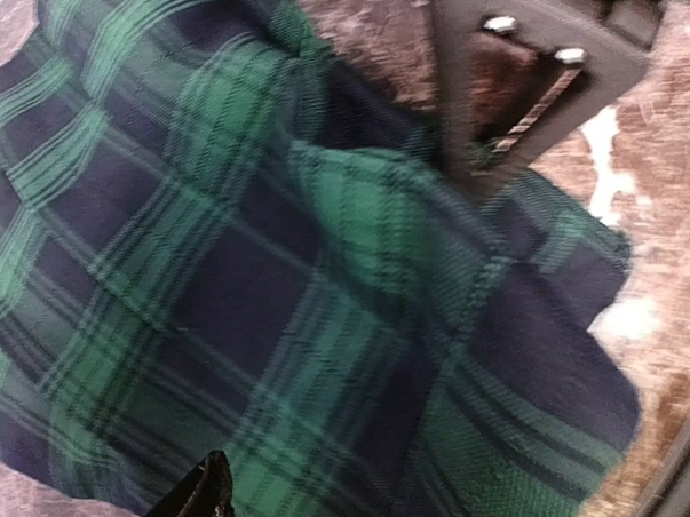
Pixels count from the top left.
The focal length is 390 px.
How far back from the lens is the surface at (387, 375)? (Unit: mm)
142 millimeters.
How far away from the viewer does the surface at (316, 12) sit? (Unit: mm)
181 millimeters.
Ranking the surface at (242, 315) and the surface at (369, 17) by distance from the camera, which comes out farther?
The surface at (369, 17).
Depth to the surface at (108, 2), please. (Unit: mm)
148 millimeters.
